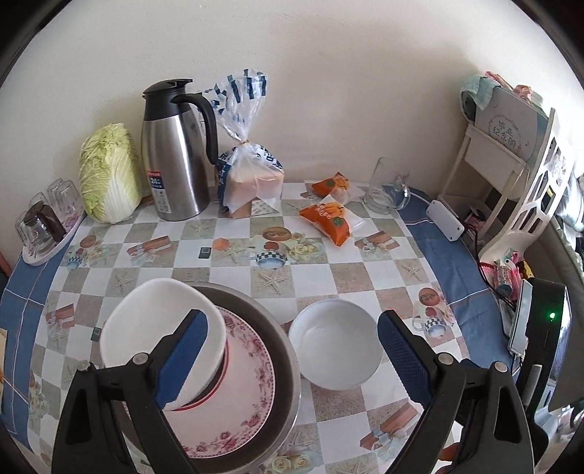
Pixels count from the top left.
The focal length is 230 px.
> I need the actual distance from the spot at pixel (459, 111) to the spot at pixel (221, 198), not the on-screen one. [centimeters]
Around 69.1cm, point to point.
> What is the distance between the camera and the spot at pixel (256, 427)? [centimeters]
It's 16.0cm away.
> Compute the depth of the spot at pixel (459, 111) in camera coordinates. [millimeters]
Estimated at 414mm.
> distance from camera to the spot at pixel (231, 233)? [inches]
I'd say 15.8in.
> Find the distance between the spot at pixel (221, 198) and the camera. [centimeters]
The camera is 38.6cm from the spot at pixel (221, 198).
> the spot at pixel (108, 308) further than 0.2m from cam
yes
